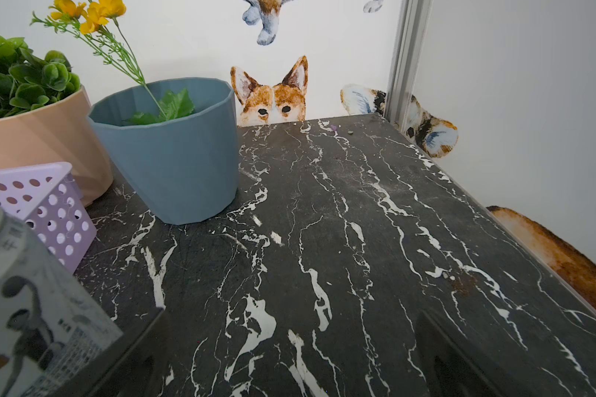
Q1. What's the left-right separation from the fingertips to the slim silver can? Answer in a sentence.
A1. I need to move sideways to line up with the slim silver can, and the move is 9.5 cm left.

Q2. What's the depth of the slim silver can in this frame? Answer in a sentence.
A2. In this image, the depth of the slim silver can is roughly 8.9 cm.

